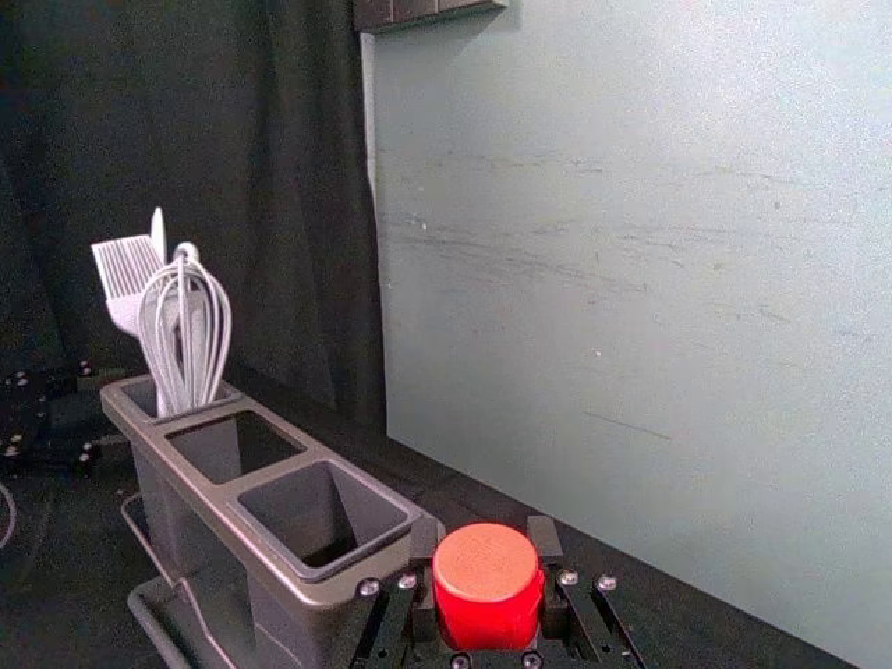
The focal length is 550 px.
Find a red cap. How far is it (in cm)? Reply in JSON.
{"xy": [488, 574], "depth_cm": 13.2}
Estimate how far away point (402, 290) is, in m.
0.976
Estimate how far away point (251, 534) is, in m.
0.199
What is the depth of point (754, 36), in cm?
54.4
